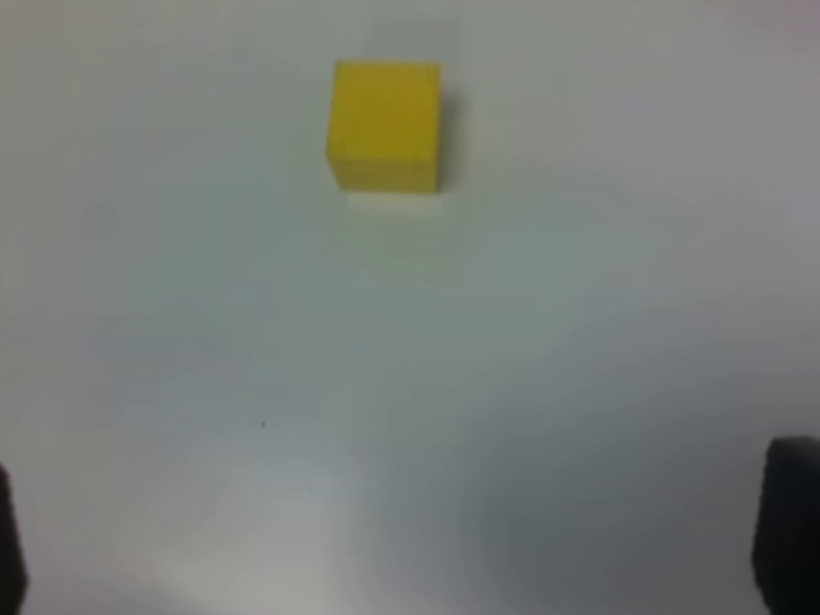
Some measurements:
[request] Is the gripper going to be short of the yellow cube at (385, 124) even after moving 40 centimeters in the direction it points?
[reply] no
[request] Check whether the yellow cube at (385, 124) lies right of the TCP.
[reply] yes
